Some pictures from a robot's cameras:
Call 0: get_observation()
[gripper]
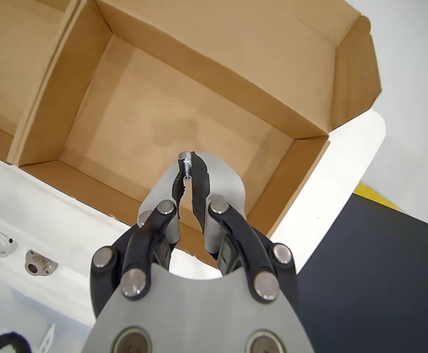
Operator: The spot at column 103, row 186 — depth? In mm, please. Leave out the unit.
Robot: 250
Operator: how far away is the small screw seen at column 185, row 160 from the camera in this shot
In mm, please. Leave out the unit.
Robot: 125
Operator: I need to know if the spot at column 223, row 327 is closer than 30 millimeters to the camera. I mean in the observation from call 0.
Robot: No
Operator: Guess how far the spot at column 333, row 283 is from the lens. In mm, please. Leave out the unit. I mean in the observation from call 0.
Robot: 701
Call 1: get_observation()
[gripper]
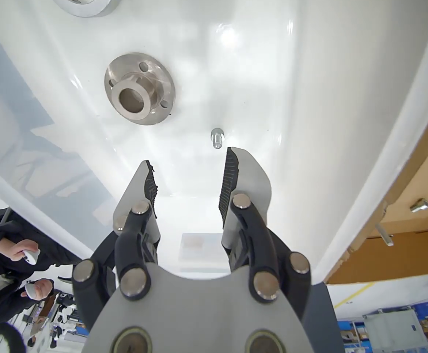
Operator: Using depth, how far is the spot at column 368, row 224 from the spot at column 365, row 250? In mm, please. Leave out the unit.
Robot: 172
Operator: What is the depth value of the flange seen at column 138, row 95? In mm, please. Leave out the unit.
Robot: 121
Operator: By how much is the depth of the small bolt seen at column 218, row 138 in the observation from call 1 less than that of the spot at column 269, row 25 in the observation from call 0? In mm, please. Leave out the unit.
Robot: 76
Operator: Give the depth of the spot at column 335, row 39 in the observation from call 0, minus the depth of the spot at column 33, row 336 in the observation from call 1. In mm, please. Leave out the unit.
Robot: -2860
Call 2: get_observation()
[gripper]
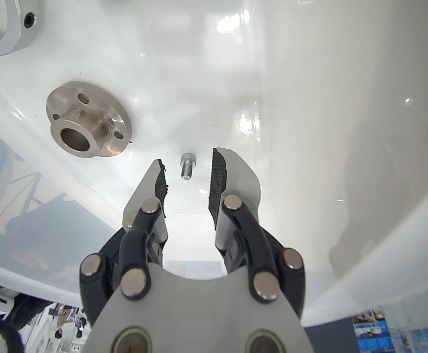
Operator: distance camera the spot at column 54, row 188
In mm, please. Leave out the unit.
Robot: 181
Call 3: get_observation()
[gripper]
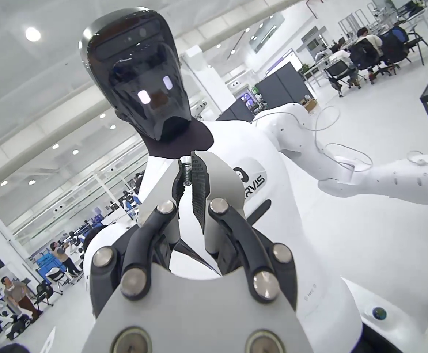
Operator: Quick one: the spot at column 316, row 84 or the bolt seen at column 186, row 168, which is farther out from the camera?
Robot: spot at column 316, row 84
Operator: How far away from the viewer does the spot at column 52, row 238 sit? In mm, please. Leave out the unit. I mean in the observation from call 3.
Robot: 4910
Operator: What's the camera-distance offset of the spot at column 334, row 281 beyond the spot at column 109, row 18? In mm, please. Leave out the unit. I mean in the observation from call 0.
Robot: 521
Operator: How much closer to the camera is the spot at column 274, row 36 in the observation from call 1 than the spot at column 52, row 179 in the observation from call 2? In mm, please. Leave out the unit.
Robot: 61
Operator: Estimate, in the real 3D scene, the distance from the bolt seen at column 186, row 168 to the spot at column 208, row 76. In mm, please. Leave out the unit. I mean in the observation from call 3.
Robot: 5603
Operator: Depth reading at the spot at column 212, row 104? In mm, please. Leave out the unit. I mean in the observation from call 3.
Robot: 4980
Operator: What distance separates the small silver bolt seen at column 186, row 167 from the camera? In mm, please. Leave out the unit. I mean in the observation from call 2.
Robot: 132
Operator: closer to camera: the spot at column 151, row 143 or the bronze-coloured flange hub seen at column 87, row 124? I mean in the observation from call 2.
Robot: bronze-coloured flange hub seen at column 87, row 124
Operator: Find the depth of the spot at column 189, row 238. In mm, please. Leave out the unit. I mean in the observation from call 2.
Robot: 268
